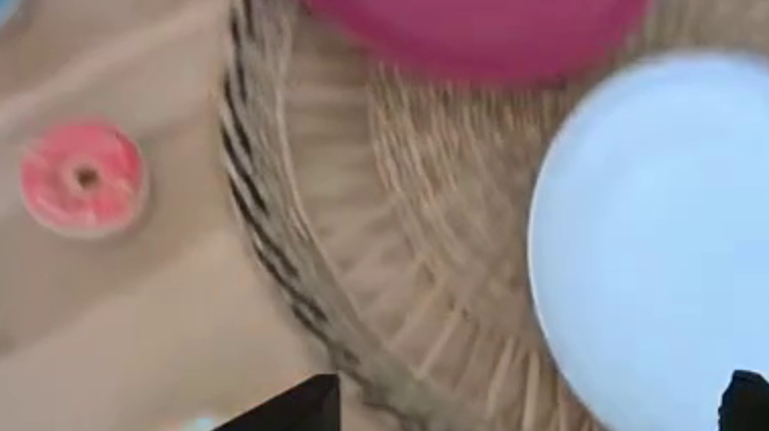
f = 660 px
The gripper is lined up with the orange-pink donut at [82, 177] once it moves 15.5 cm to the left and 0.8 cm up.
Compared with the jaws, the white plate at [717, 249] is off to the right.
The distance between the lens and the white plate at [717, 249] is 32.8 cm.
Projected onto the approach axis, the distance from the fingertips to the orange-pink donut at [82, 177] comes to 16.0 cm.
